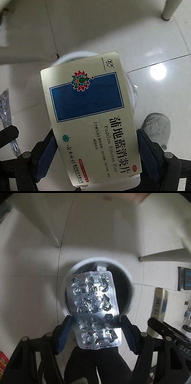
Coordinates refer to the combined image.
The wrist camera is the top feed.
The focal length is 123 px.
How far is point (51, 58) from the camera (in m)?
0.558
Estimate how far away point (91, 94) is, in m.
0.098
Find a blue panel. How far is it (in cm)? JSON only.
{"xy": [90, 114], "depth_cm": 9.8}
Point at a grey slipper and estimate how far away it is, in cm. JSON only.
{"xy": [157, 128], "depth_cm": 46.7}
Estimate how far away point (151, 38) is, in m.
0.425
